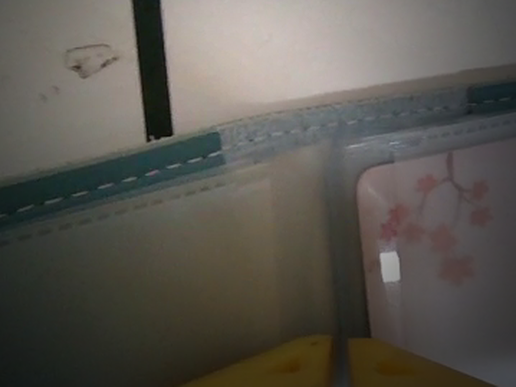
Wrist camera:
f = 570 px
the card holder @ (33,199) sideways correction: Left: 4.1 cm.
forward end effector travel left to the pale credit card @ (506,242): 1.4 cm.
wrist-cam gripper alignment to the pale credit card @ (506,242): Right: 2.9 cm, up: 1.5 cm.
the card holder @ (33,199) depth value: 7.5 cm.
